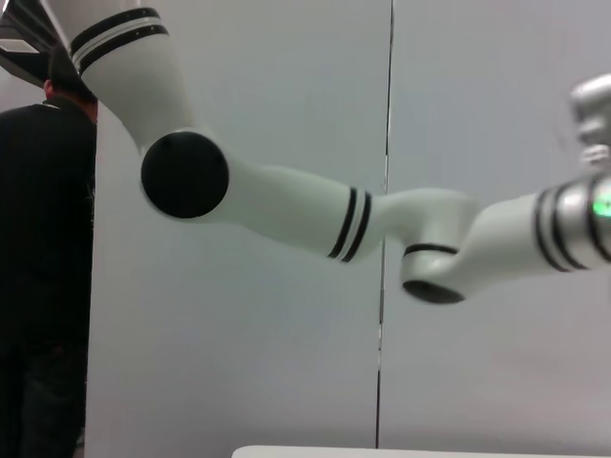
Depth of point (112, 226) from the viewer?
Roughly 802 mm.
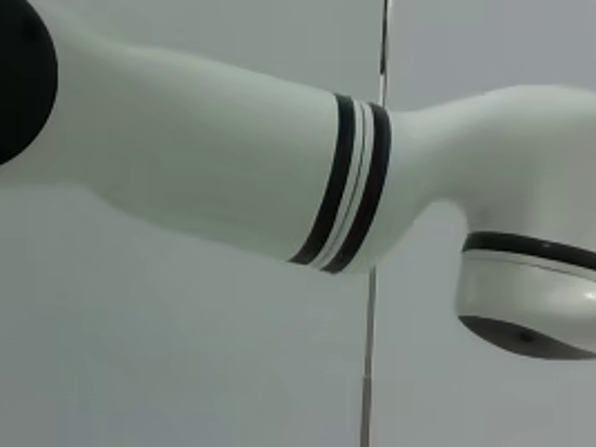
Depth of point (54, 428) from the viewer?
Roughly 781 mm.
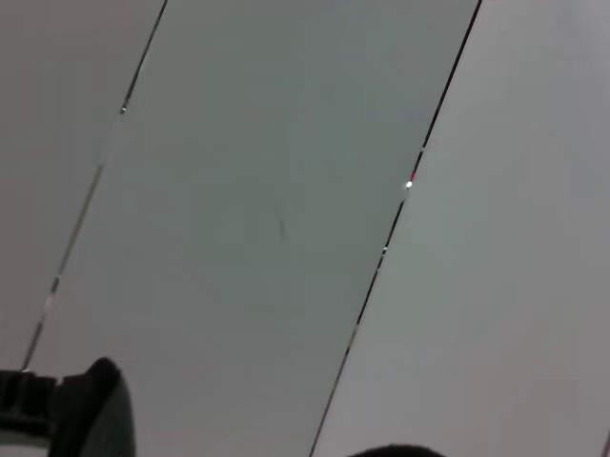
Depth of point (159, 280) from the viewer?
Roughly 722 mm.
